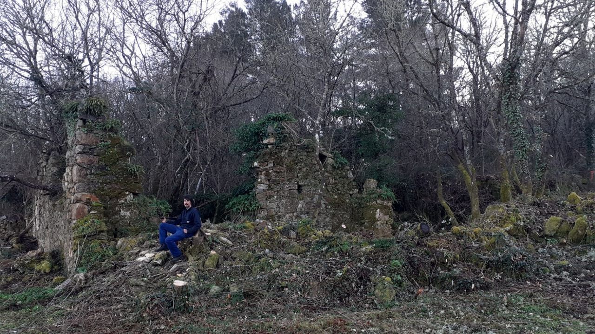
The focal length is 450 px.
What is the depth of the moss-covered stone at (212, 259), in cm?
691.8
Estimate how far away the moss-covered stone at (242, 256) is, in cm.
709.8
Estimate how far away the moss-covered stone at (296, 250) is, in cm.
745.3
